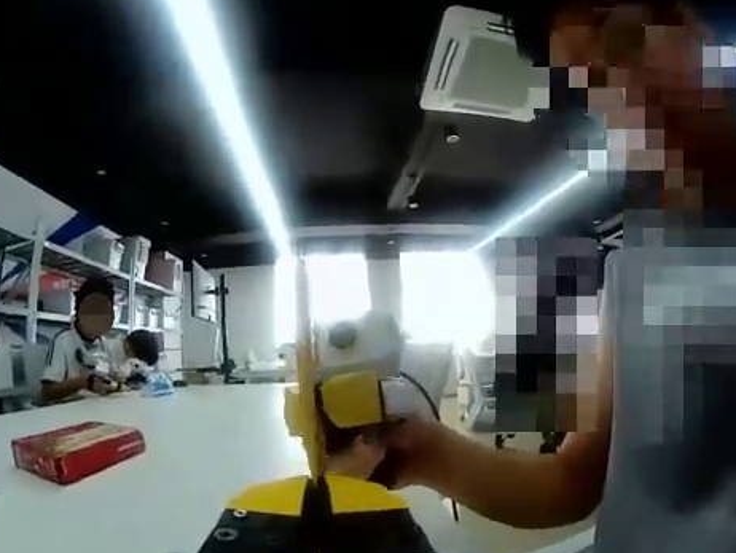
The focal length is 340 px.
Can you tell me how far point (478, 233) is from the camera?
4991mm

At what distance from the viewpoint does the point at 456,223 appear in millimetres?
4843

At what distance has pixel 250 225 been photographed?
14.289ft

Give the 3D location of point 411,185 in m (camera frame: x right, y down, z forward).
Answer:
(0.518, -1.052, 3.769)

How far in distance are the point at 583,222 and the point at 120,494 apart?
18.609 ft

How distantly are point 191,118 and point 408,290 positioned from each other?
3951 mm

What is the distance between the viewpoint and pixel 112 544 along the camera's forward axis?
173 mm

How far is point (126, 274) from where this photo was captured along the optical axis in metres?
2.849

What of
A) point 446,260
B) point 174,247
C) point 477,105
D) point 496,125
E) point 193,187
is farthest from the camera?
point 446,260

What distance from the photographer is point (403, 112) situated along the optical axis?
250.6cm

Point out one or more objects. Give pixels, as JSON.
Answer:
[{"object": "tabletop", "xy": [2, 523]}]

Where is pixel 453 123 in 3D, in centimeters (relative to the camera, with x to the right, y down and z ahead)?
(76.2, -133.3, 263.6)

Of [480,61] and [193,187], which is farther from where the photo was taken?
[193,187]

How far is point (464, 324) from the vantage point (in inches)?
201.37

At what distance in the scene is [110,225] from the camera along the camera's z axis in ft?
10.773

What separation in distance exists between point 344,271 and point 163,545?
200.84 inches

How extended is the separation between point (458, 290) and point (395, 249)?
47.40 inches

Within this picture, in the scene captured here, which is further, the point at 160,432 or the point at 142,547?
the point at 160,432
